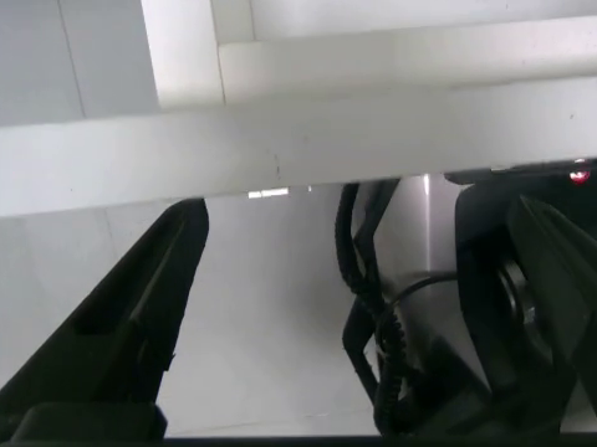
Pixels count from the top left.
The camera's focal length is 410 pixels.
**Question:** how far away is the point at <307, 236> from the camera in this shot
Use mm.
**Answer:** 673 mm, roughly.

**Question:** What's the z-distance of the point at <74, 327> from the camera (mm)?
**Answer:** Approximately 83 mm.

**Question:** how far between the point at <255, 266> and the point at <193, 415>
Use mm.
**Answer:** Best guess: 329 mm.

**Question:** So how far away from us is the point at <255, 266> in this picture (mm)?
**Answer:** The depth is 683 mm.

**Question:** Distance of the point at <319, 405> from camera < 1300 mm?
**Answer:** yep

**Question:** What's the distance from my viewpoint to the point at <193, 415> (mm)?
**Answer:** Depth: 771 mm.

